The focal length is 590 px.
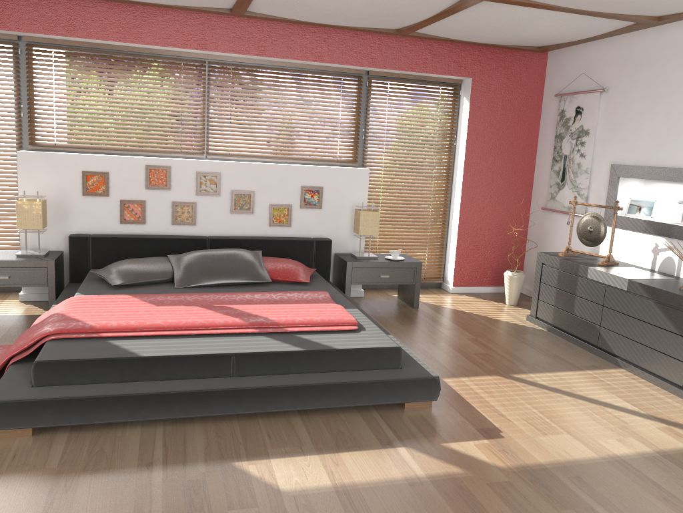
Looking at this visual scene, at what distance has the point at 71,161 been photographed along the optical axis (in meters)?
4.72

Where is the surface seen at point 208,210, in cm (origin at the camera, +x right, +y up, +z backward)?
(-114, 40, -508)

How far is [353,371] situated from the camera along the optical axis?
3.20 metres

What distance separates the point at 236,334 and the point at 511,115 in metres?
3.83

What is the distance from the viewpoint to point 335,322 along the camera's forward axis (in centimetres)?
351

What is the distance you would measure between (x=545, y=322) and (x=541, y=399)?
1.60 m

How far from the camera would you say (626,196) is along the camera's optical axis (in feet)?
16.2

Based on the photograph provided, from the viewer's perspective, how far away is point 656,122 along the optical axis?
14.8 ft

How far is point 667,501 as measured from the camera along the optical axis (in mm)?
2453

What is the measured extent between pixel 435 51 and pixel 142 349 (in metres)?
3.92

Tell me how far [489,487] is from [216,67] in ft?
13.5

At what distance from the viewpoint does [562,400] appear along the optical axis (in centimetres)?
344

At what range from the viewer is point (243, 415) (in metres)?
3.00

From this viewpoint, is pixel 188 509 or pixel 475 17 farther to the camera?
pixel 475 17

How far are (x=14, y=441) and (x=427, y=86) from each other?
15.0 ft

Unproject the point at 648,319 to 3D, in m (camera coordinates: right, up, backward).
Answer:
(2.00, -0.41, -3.85)

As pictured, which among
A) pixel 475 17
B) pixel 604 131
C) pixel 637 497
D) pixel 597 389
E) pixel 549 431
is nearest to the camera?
pixel 637 497

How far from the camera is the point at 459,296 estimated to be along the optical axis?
587 centimetres

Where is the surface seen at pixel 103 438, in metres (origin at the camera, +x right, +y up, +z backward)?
(-1.09, -0.83, -2.69)

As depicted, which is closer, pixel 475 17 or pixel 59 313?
pixel 59 313

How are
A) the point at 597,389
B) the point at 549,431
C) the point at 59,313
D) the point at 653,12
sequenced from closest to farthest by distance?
the point at 549,431, the point at 59,313, the point at 597,389, the point at 653,12

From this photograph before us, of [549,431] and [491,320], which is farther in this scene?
[491,320]

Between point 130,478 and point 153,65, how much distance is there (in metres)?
3.70
